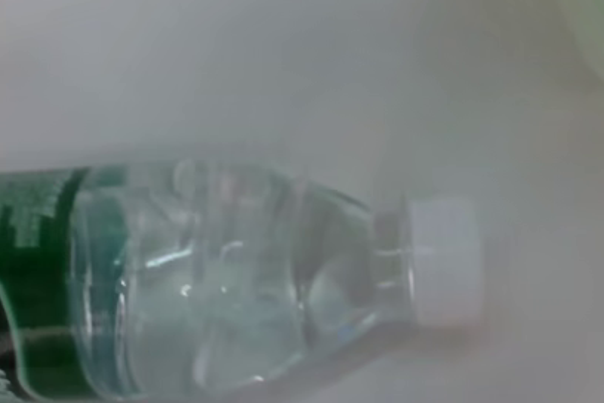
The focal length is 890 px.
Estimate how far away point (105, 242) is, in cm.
21.1
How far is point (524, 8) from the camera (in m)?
0.289
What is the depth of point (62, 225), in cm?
21.1
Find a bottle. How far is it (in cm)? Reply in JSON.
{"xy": [166, 279], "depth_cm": 21.3}
